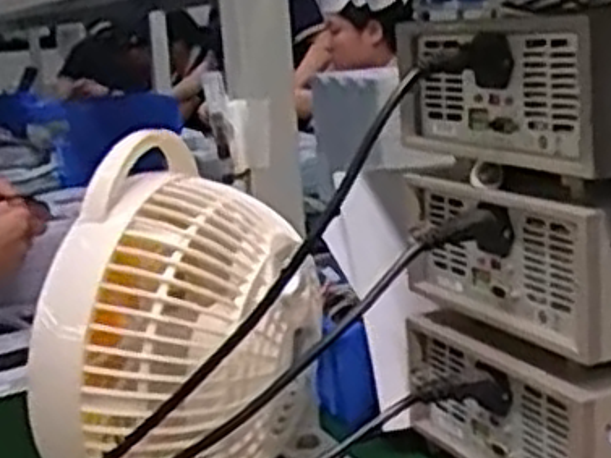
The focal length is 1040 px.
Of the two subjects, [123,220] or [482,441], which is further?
[482,441]

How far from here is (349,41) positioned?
85.24 inches

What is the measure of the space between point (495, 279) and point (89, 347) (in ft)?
0.815

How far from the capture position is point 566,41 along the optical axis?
1.846ft

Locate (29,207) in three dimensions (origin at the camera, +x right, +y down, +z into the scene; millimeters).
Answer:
(-266, -21, 1047)

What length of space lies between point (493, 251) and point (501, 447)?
0.128m

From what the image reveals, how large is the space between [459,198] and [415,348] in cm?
13.9

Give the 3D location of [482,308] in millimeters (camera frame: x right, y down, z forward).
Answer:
(115, 52, 672)

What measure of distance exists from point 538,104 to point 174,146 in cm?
23.9

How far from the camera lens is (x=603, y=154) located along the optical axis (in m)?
0.541

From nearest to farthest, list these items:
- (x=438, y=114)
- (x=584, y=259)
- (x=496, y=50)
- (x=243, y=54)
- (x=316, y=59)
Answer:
(x=584, y=259) → (x=496, y=50) → (x=438, y=114) → (x=243, y=54) → (x=316, y=59)

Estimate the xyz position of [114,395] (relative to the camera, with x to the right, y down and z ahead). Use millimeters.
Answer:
(-105, 92, 591)

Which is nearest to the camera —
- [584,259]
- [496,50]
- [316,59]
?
[584,259]

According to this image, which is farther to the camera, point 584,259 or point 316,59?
point 316,59

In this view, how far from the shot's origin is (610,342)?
56.9cm

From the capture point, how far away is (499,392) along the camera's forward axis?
650 millimetres

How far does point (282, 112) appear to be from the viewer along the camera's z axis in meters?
0.760

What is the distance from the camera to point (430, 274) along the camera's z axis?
0.722m

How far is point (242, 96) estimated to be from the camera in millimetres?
771

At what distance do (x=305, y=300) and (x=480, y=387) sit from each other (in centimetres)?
12.5

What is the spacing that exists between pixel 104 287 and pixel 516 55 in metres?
0.269

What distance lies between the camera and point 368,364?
80.6 cm

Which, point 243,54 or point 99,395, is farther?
point 243,54
